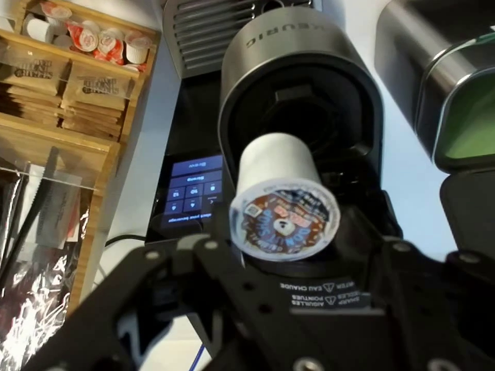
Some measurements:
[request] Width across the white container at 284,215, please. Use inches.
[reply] approx. 1.7 inches
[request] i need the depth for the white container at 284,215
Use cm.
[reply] approx. 15.8 centimeters
